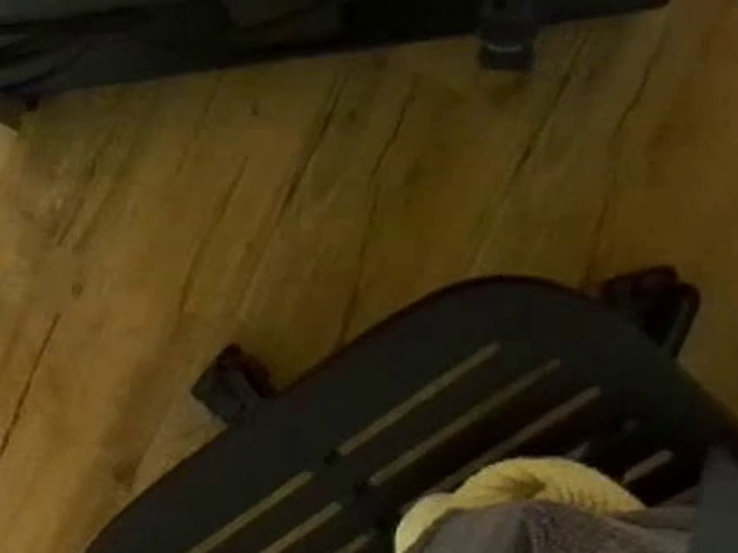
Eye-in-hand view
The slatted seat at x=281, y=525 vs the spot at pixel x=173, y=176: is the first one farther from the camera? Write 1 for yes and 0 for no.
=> 0
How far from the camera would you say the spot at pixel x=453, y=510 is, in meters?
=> Its depth is about 0.713 meters.
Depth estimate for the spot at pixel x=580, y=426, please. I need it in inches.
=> It's about 31.2 inches away.
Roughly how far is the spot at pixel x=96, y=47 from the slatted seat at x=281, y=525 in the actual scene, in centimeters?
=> It's about 59.4 centimeters.
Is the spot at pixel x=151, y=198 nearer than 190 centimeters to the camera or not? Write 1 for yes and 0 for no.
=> 1
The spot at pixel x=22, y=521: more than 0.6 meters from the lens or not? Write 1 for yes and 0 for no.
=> 1
